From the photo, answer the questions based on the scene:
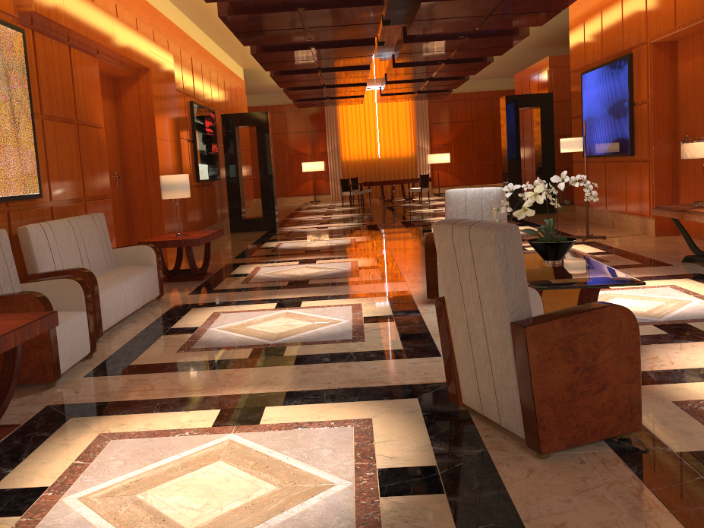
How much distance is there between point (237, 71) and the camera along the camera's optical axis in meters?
17.7

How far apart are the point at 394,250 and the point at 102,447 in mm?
6852

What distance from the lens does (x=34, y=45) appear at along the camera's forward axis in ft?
19.6

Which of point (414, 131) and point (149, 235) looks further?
point (414, 131)

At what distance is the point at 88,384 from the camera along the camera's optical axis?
4159 mm

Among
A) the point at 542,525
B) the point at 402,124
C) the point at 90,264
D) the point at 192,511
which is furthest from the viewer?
the point at 402,124

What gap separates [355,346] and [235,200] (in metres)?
9.98

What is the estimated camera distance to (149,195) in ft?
30.4

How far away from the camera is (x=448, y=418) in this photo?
3264 millimetres

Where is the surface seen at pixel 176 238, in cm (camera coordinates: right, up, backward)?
(-204, 30, -780)

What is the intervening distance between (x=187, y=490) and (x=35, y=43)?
16.1ft

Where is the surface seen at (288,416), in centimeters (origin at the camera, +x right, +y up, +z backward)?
(-32, -77, -342)

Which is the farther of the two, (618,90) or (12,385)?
(618,90)

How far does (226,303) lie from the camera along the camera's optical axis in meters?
6.48

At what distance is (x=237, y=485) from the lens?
2701mm

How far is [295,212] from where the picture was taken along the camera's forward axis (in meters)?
19.9

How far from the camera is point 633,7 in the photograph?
940 centimetres

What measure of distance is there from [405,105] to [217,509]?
2370 cm

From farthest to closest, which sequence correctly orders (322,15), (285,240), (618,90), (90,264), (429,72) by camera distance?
(429,72), (285,240), (618,90), (322,15), (90,264)

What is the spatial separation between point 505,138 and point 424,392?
37.1ft

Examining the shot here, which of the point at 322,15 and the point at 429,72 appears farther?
the point at 429,72

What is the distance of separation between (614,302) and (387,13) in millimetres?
9194

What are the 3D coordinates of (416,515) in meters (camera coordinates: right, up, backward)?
(0.23, -0.88, -2.40)
